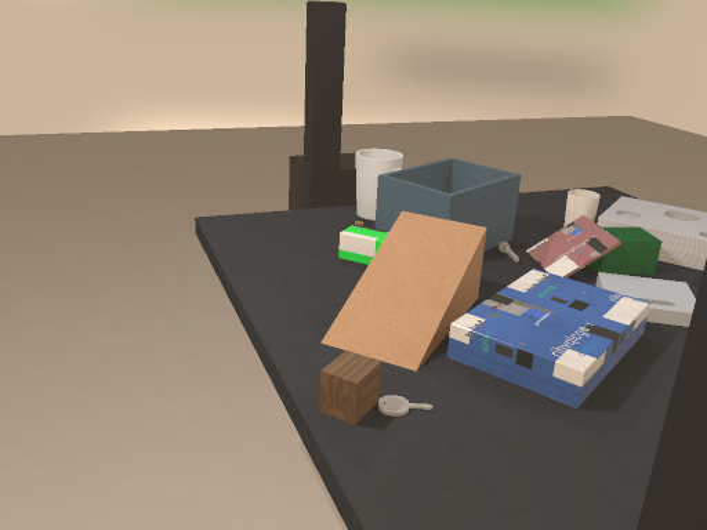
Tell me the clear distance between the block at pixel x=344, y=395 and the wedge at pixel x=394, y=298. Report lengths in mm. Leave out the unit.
65
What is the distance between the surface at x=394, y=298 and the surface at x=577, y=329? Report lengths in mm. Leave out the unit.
193
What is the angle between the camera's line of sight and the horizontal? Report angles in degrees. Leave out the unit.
23
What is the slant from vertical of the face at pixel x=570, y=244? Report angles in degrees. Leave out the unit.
55
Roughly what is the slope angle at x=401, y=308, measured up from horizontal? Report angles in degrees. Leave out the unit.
25
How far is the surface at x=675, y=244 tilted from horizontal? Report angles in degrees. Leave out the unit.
90
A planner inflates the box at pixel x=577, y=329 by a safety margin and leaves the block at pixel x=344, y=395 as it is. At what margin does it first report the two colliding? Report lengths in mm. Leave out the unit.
112
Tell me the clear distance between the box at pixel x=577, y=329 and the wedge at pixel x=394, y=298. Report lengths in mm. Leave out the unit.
17
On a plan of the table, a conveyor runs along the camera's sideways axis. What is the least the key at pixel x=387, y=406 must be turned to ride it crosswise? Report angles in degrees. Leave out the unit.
90
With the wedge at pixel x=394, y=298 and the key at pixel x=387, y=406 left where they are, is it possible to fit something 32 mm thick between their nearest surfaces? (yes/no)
yes
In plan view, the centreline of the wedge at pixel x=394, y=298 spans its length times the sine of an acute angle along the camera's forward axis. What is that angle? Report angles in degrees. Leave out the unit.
63
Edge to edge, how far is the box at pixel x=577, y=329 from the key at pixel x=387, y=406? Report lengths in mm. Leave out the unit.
88
